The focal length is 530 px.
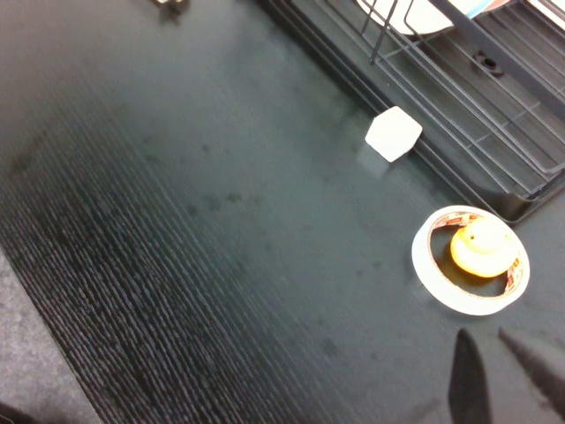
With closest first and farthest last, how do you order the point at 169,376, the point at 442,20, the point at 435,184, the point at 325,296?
the point at 169,376, the point at 325,296, the point at 435,184, the point at 442,20

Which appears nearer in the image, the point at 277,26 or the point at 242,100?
the point at 242,100

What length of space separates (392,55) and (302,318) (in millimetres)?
301

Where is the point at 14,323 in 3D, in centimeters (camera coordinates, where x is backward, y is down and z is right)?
(-35.8, 6.6, -17.6)

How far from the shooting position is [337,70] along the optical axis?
54.5 cm

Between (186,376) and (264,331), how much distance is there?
0.06 metres

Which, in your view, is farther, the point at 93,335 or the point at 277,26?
the point at 277,26

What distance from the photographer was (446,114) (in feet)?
1.69

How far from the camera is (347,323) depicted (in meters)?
0.40

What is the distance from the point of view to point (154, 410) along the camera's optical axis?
1.137 feet

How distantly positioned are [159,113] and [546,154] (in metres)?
0.37

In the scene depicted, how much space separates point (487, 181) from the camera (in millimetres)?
475

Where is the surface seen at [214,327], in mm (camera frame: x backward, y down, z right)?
(-382, 74, -47)

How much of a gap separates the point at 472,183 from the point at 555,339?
145 mm

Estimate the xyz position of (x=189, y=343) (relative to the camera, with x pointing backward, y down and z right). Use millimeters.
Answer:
(-373, 83, -63)

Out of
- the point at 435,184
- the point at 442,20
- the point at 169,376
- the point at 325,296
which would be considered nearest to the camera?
the point at 169,376

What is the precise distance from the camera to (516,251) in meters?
0.44

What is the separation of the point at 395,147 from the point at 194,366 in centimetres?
26.1

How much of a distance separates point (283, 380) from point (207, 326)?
0.214 ft

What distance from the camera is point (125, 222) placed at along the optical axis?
411mm

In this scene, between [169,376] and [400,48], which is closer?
[169,376]

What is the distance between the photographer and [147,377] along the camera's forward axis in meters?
0.36

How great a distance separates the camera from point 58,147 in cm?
43.4
